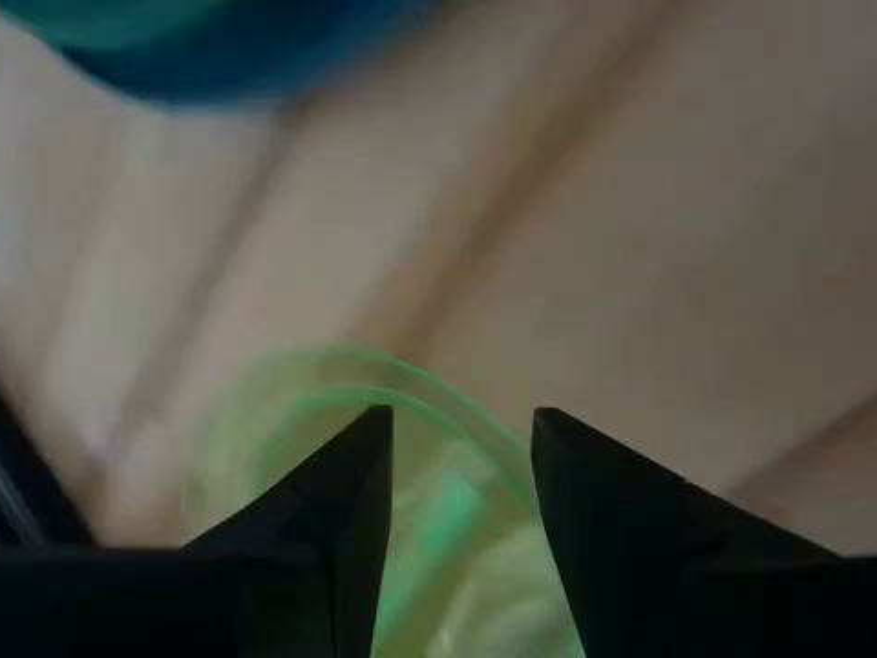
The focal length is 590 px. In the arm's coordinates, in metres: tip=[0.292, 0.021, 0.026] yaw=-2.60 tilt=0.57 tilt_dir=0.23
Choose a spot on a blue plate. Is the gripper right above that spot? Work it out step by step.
Blue plate: pixel (264, 48)
Spot straight below the gripper: (549, 385)
Error right in the picture ~ -0.071 m
Error up in the picture ~ 0.084 m
Picture right, in the arm's axes = (cos(yaw), sin(yaw)) = (cos(-2.60), sin(-2.60)) = (-0.857, -0.516)
Picture up, in the arm's axes = (-sin(yaw), cos(yaw)) = (0.516, -0.857)
Move = error right * picture right + error up * picture up = -0.071 * (-0.857, -0.516) + 0.084 * (0.516, -0.857) = (0.104, -0.035) m
New position = tip + move = (0.292, 0.021) + (0.104, -0.035) = (0.396, -0.014) m
Distance to move = sqrt(0.104**2 + (-0.035)**2) = 0.110 m
Lined up (within 0.02 m)? 0.110 >= 0.02, so no
